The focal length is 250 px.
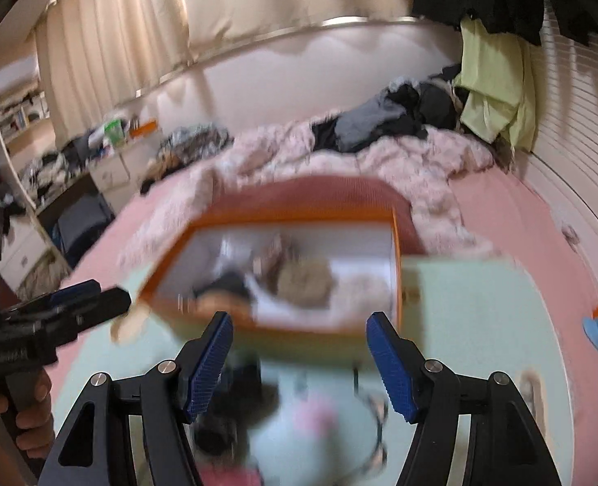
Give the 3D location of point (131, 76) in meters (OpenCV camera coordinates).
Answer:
(-0.978, -0.995, 0.992)

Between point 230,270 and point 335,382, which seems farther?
point 230,270

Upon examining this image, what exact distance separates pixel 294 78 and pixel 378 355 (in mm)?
1310

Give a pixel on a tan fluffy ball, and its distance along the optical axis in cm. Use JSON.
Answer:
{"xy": [306, 283], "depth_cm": 23.4}

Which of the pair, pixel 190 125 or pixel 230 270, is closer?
pixel 230 270

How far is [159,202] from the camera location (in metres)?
0.999

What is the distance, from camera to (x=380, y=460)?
11.8 centimetres

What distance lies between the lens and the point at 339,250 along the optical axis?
265 millimetres

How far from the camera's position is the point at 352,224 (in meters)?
0.244

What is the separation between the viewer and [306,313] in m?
0.234

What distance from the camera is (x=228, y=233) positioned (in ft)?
0.950

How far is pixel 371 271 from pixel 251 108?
1265 mm

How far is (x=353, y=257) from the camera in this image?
265 millimetres

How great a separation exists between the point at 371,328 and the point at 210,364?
0.069 m

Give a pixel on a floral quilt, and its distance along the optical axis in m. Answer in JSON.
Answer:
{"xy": [402, 166], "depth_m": 0.627}

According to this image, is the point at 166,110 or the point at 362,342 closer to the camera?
the point at 362,342

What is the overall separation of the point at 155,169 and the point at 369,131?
1.124 m

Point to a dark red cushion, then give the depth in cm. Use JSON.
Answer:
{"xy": [311, 194], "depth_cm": 33.2}

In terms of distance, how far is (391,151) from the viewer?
0.730 meters

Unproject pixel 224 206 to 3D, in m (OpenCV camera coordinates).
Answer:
(-0.114, -0.058, 0.376)
